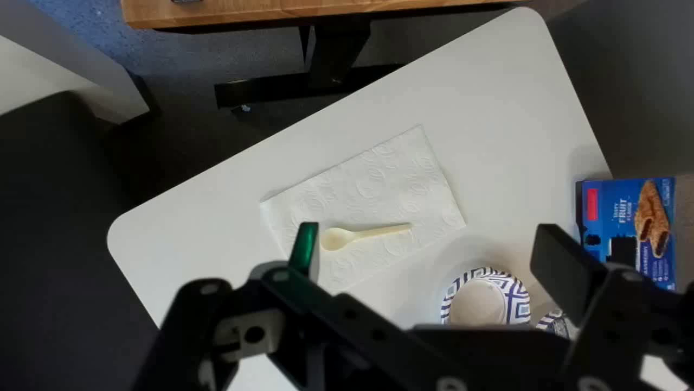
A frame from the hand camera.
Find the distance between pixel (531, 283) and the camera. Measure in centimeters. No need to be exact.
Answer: Somewhere near 68cm.
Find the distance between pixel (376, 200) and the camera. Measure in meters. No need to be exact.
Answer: The depth is 0.63m.
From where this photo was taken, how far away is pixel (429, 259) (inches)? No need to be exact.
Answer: I'd estimate 25in.
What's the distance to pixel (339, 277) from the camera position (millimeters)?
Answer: It's roughly 627mm from the lens.
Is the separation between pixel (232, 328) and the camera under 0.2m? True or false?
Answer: true
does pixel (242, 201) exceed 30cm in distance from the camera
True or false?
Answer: true
